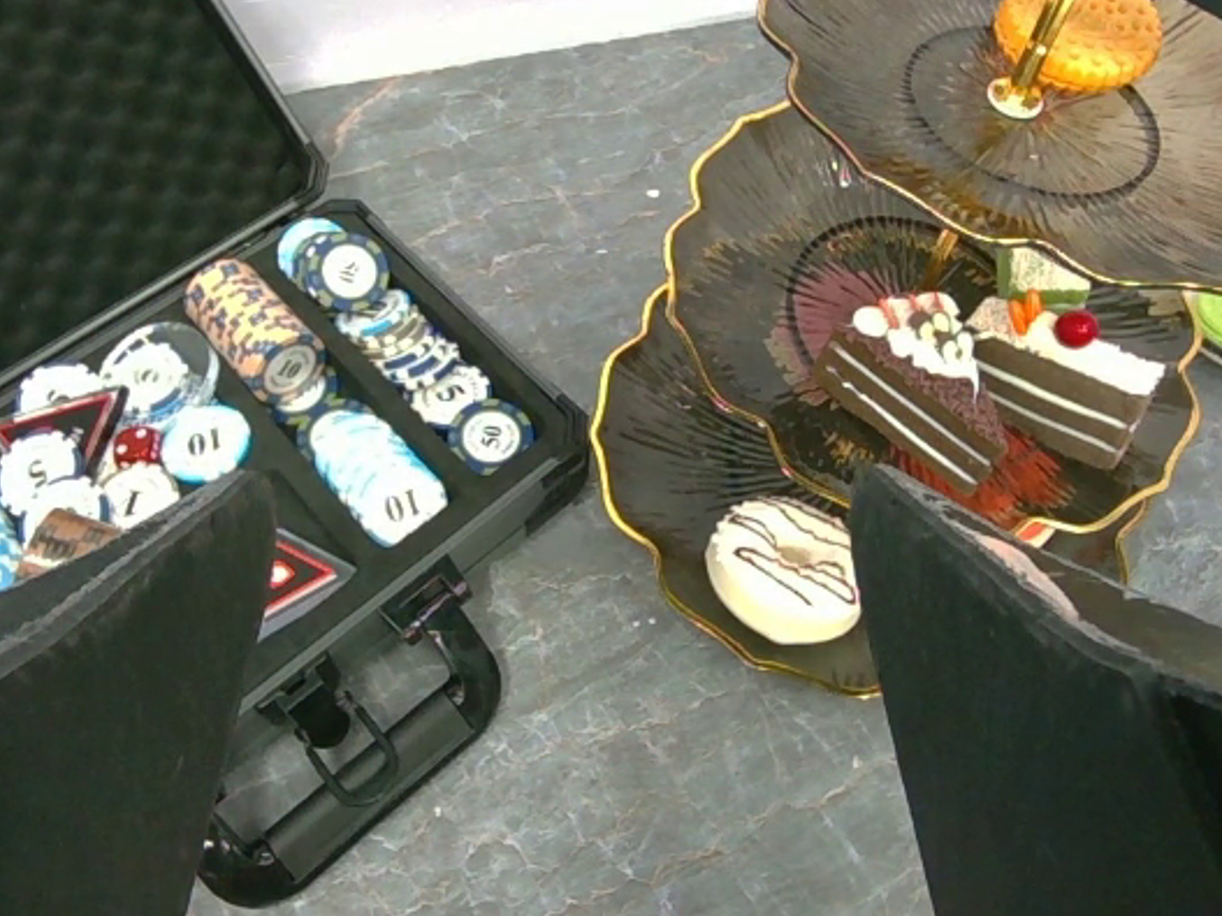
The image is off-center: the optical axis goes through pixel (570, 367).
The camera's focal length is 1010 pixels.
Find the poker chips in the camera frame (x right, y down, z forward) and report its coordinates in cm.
(-9.3, 4.2, 45.3)
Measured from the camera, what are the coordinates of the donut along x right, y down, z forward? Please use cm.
(8.9, 8.4, 41.4)
